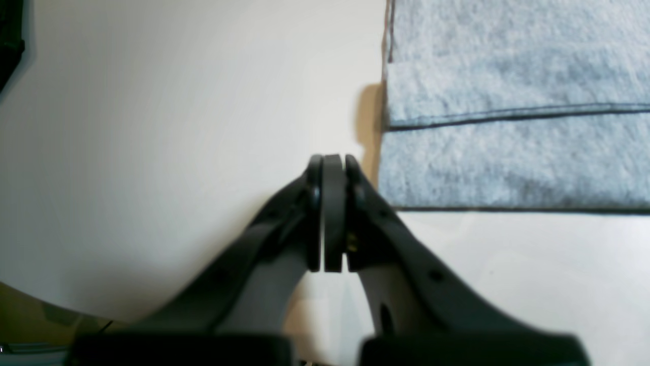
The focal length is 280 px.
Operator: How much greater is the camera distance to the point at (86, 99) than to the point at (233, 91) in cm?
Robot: 5.9
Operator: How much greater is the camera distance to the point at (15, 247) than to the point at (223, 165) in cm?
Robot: 5.5
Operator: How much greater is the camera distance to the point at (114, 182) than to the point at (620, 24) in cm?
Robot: 8.6
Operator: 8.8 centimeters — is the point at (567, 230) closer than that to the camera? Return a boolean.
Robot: false
